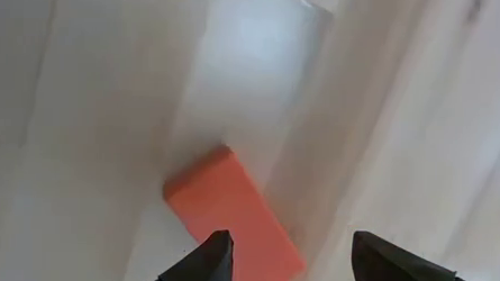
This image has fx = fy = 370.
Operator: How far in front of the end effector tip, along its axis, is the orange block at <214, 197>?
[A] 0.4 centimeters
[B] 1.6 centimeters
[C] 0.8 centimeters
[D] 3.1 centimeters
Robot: D
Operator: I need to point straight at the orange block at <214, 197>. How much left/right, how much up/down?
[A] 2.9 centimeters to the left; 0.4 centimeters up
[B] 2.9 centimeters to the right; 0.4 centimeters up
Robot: A
